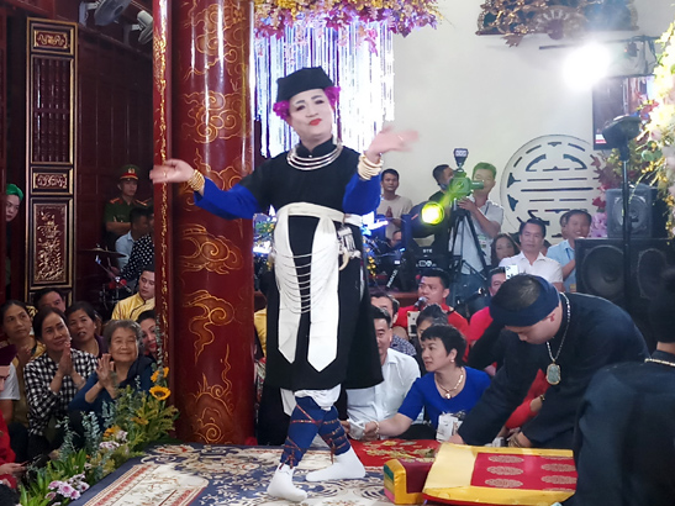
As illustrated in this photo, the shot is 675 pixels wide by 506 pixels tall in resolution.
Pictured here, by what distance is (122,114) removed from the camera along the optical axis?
8691 mm

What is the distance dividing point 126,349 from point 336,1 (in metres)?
2.77

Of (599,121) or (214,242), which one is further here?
(599,121)

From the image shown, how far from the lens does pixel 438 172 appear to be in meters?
8.62

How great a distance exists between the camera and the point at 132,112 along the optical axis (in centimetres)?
894

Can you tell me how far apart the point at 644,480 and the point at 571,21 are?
7.70 metres

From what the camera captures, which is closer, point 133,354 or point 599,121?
point 133,354

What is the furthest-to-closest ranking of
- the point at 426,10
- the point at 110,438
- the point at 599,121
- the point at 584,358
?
1. the point at 599,121
2. the point at 426,10
3. the point at 110,438
4. the point at 584,358

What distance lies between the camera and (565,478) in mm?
2879

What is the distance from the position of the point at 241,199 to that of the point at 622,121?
73.0 inches

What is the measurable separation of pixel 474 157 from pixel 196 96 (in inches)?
219

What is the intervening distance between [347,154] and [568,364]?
1107 millimetres

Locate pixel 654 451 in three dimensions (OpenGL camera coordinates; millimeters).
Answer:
(705, -440, -2153)

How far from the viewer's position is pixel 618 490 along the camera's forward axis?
222cm

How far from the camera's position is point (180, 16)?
13.9ft

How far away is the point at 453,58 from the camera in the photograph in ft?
31.1

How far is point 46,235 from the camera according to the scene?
7043 millimetres

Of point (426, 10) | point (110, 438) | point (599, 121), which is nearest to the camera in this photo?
point (110, 438)

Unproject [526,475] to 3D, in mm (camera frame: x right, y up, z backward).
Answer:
(571, -673, -2923)

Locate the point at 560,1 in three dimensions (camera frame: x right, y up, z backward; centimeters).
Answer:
(213, 240, -924)

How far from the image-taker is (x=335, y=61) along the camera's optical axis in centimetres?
689

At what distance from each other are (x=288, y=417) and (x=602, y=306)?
5.19 feet
